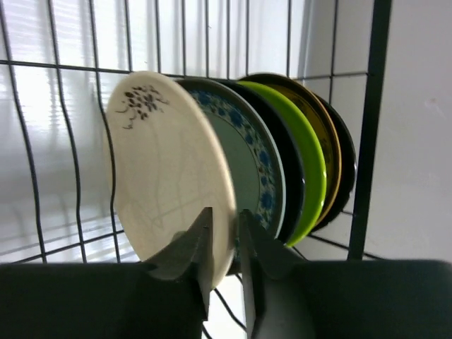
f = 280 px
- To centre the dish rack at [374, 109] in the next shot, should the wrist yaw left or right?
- right
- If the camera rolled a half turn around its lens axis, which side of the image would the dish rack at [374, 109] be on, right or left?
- left
